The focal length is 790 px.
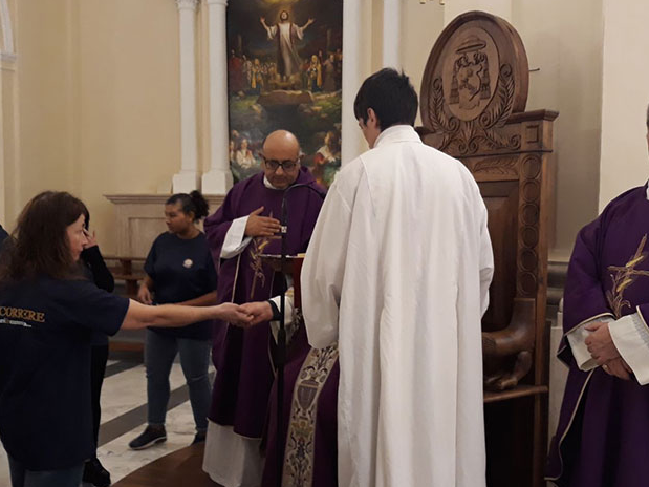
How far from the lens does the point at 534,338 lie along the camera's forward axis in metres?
3.28

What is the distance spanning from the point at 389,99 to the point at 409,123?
11cm

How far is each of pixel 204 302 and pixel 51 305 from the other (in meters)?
2.62

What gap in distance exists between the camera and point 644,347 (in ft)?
7.93

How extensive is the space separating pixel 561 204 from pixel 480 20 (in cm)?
94

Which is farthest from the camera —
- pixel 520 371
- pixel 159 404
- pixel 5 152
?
pixel 5 152

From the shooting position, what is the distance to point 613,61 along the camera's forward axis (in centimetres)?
330

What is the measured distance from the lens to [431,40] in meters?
10.3

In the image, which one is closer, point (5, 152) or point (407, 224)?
point (407, 224)

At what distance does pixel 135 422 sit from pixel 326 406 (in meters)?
3.73

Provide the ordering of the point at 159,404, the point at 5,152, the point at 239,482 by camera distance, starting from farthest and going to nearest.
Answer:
the point at 5,152 → the point at 159,404 → the point at 239,482

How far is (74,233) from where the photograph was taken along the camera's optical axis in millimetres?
2630

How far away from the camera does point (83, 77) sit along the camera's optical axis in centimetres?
1173

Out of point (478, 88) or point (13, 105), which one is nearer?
point (478, 88)

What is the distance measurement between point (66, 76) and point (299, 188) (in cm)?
846

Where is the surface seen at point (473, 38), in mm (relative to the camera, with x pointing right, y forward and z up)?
(661, 3511, 907)

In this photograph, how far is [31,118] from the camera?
1081 centimetres

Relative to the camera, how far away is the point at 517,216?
11.1ft

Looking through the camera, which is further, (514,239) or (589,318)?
(514,239)

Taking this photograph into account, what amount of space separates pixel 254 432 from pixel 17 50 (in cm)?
832

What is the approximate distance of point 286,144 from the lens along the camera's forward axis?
12.7 ft

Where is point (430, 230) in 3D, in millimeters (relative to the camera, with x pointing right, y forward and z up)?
(348, 2579, 43)

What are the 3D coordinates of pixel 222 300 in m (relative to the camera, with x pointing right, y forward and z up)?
(-0.54, 4.19, -0.30)
